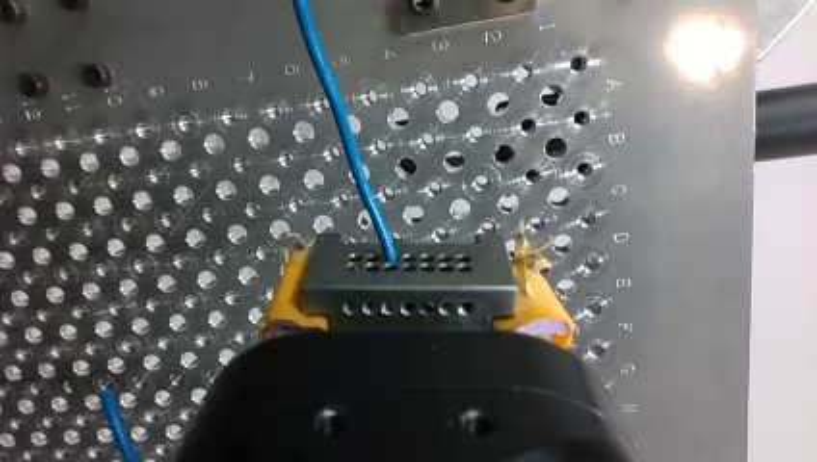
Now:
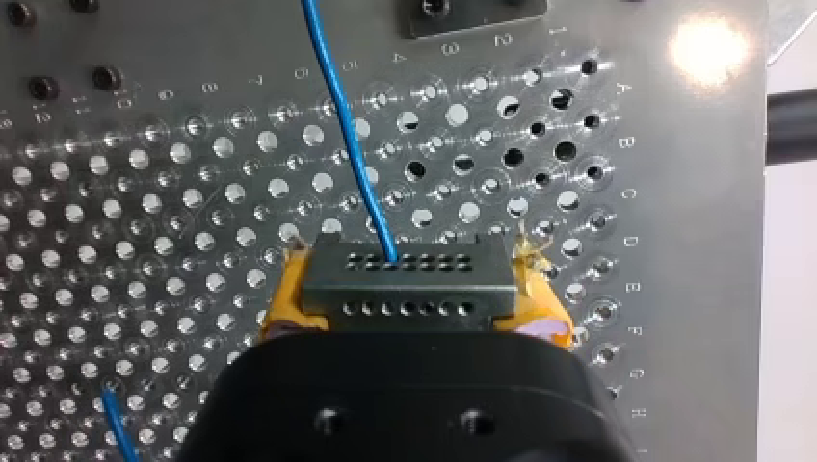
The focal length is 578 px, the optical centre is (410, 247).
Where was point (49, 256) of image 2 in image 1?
[39, 254]
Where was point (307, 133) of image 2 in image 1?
[297, 130]
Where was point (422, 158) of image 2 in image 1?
[413, 155]
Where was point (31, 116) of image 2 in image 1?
[21, 113]
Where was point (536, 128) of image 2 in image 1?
[527, 124]
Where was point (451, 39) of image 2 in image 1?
[441, 35]
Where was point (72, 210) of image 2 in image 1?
[62, 208]
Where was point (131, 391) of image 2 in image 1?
[123, 389]
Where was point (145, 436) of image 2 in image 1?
[137, 433]
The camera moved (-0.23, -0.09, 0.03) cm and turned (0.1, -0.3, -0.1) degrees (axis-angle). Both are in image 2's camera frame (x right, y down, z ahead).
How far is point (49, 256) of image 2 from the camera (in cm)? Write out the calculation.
In image 1: (39, 254)
Lens distortion: small
Corrected for the turn = (39, 254) rotated by (-0.1, 0.3, 0.1) degrees = (43, 254)
Shift in x = 43 - 49 = -6 px, too small to triangulate
Depth ≈ 27.9 cm
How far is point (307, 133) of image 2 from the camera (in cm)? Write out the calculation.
In image 1: (297, 130)
Lens distortion: small
Corrected for the turn = (297, 130) rotated by (-0.1, 0.3, 0.1) degrees = (300, 131)
Shift in x = 300 - 307 = -7 px, too small to triangulate
Depth ≈ 24.5 cm
